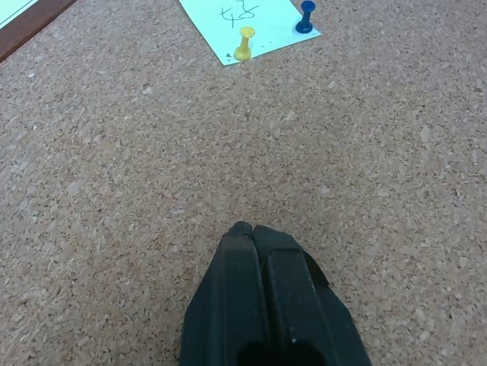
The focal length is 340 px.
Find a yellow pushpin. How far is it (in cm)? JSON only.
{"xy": [244, 45], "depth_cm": 14.8}
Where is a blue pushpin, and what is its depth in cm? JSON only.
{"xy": [304, 17], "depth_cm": 15.5}
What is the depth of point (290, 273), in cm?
7.2
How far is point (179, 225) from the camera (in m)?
0.111
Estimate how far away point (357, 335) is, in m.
0.063
